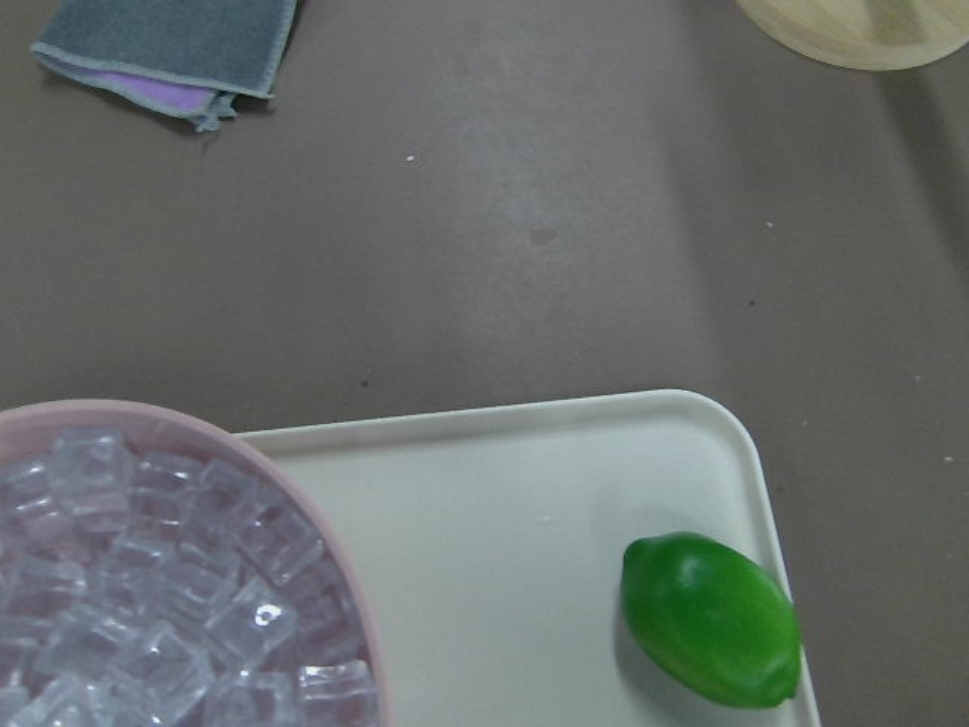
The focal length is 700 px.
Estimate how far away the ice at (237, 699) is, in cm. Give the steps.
Real size ≈ 2.8 cm
Edge pixels: (206, 699), (294, 699)
Size in the image = 294 - 206 = 88 px
Depth = focal length * real size / size in the image = 700 * 2.8 / 88 = 22.3 cm
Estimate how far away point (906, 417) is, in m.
0.311
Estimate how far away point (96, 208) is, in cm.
36.1
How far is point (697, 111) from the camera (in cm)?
36.7
